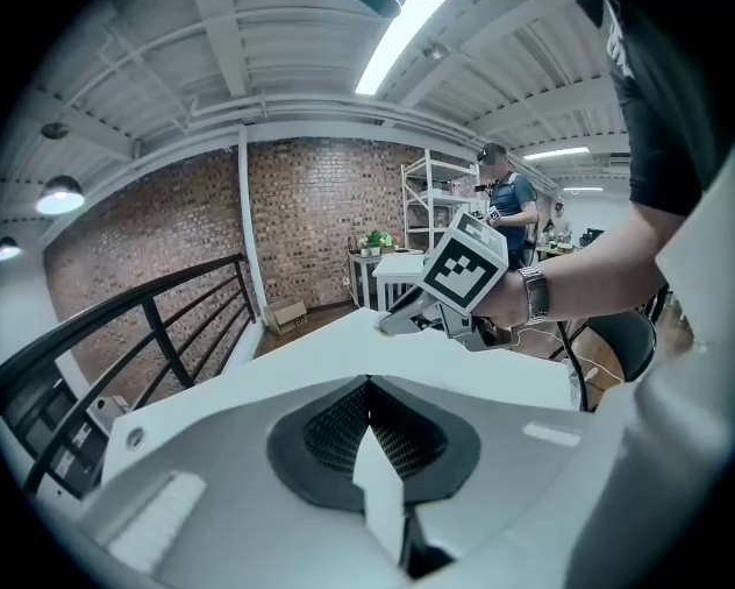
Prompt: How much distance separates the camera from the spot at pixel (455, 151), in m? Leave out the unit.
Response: 2.48

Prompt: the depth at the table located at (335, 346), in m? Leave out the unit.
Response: 0.42

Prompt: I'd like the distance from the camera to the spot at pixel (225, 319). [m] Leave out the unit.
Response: 2.07

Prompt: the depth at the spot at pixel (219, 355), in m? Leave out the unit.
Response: 2.15

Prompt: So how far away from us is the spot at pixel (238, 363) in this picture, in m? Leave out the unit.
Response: 1.30

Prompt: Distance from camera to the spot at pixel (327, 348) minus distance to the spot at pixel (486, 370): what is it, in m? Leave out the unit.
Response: 0.13

